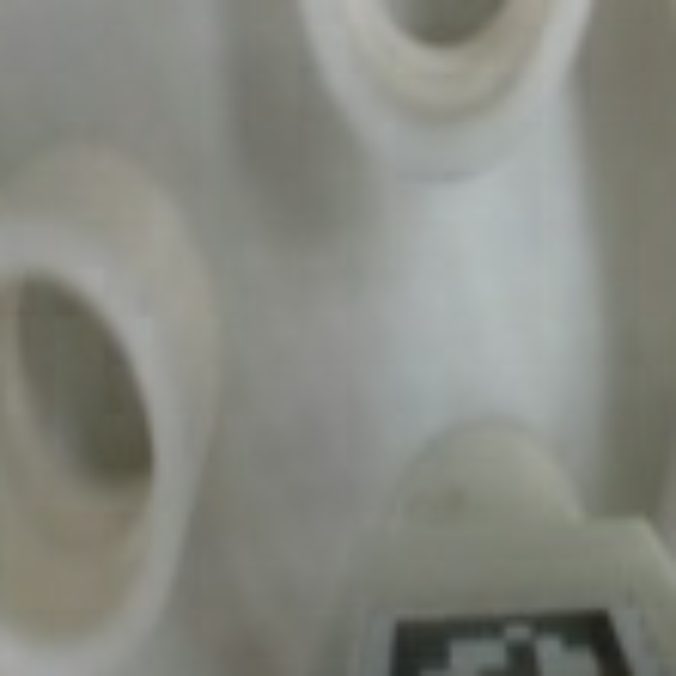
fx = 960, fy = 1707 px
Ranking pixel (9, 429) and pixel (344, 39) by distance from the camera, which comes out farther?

pixel (9, 429)

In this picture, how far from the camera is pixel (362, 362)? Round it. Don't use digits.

five inches

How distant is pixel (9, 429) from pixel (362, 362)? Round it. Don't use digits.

two inches

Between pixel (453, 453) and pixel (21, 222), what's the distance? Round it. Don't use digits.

two inches

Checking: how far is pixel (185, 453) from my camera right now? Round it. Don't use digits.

five inches

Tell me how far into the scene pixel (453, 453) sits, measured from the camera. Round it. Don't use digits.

five inches

